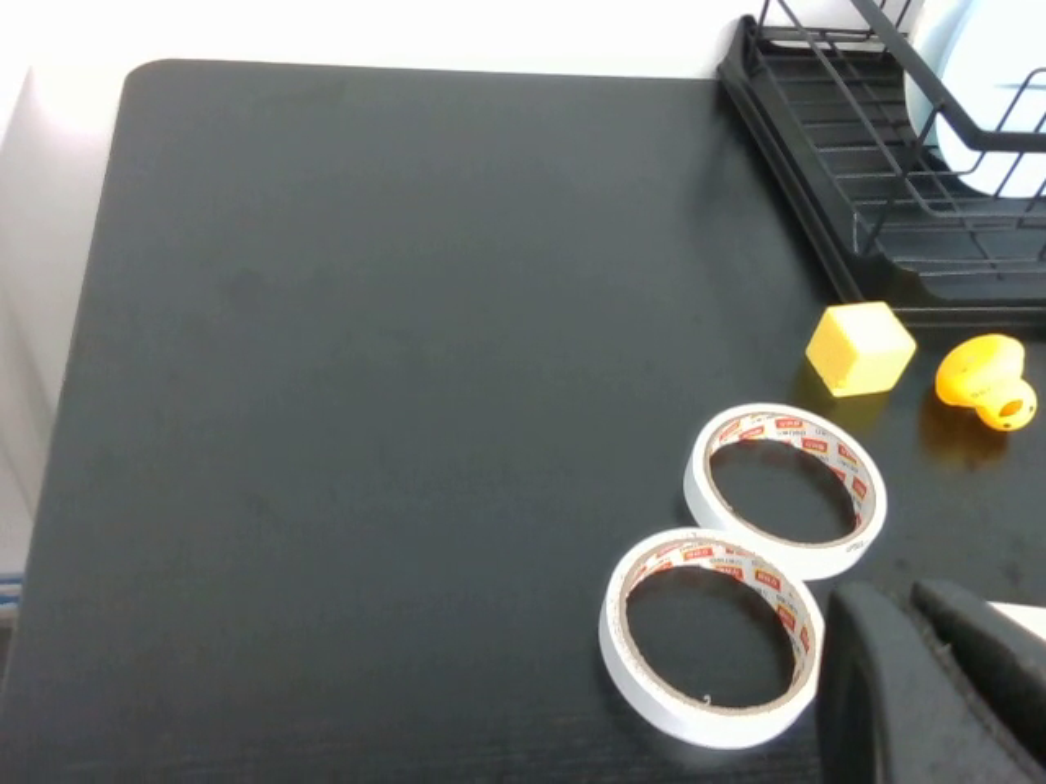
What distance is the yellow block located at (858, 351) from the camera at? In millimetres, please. about 518mm
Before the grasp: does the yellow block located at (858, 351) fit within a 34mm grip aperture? no
